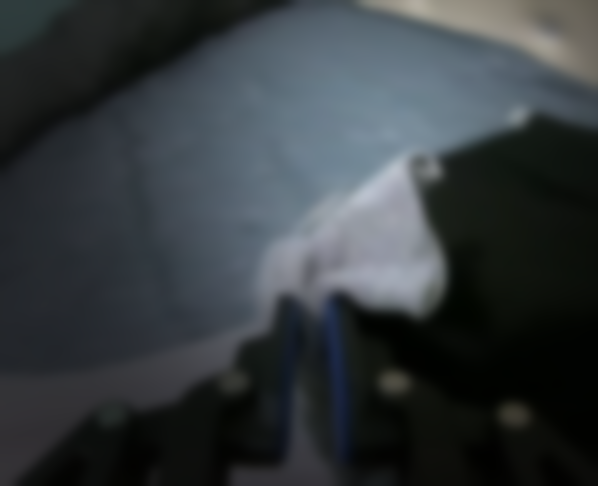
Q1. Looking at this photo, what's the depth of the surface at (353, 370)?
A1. 3.5 inches.

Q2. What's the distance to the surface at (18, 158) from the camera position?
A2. 23.2 inches.

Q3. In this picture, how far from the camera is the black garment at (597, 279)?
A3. 5.6 inches.

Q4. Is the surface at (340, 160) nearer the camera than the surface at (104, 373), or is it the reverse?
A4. The surface at (104, 373).

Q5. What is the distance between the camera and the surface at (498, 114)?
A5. 11.9 inches.

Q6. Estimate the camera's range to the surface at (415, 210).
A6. 4.6 inches.

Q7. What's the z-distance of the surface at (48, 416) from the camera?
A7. 9.8 inches.

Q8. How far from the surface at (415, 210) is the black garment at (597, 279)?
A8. 4.2 inches.

